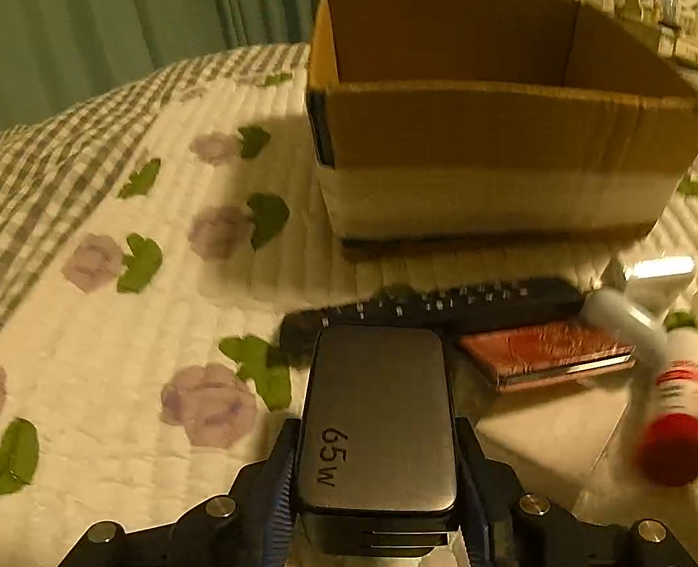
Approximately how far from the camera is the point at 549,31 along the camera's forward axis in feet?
0.893

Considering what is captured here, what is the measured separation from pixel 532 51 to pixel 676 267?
229mm

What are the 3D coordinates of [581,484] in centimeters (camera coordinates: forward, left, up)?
(11.6, -8.3, -7.1)

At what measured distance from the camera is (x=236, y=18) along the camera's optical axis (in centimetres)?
177.3

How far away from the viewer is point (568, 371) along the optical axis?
0.138 m

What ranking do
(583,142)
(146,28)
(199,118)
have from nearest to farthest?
(583,142) < (199,118) < (146,28)

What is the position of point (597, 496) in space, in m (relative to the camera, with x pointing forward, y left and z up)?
(0.127, -0.102, -0.085)

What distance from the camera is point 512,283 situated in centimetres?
19.7

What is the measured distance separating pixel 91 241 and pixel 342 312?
0.514 ft

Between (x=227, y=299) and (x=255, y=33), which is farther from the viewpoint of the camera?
(x=255, y=33)

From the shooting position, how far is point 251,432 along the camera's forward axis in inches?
6.07

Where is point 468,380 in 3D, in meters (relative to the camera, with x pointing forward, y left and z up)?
(0.173, -0.053, -0.043)

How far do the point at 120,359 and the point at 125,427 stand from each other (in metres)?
0.039

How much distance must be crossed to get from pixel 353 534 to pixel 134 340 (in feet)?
0.484

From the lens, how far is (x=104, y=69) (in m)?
0.990

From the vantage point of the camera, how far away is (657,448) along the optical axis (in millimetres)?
121

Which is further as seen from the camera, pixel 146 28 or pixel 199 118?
pixel 146 28

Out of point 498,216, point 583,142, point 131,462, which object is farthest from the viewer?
point 498,216

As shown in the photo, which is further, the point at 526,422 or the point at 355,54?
the point at 355,54

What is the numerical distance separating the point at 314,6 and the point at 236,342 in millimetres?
2178

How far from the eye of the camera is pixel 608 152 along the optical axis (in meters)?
0.161

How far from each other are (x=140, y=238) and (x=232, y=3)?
6.974ft

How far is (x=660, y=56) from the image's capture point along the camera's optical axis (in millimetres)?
175
